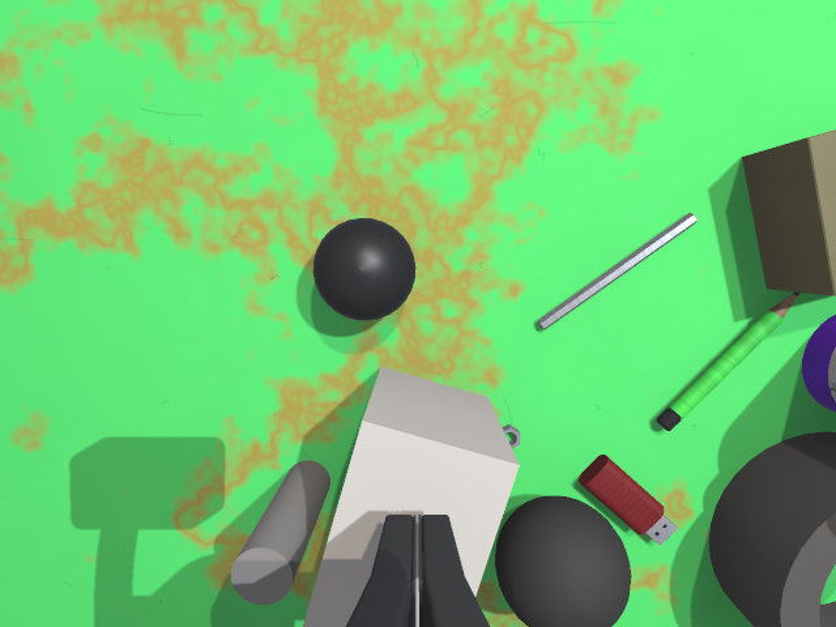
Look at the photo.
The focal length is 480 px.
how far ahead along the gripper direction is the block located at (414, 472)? Looks like 0.6 inches.
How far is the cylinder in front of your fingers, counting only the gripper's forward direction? Still 1.1 inches.
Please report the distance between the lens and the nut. The camera is 9.0 inches from the nut.
